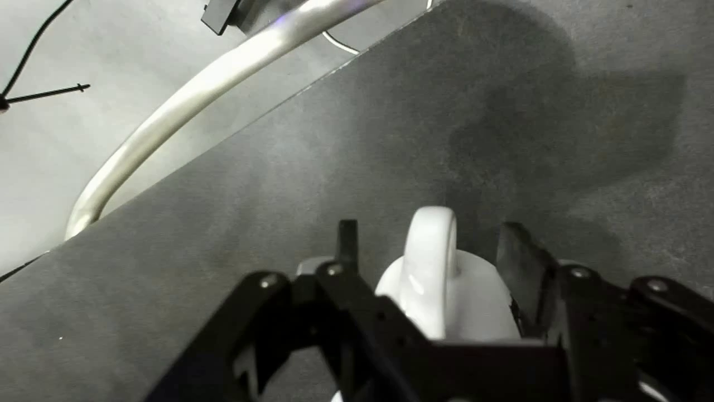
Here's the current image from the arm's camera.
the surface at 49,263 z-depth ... 346 millimetres
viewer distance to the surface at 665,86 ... 176 millimetres
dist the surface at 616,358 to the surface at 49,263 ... 410 millimetres
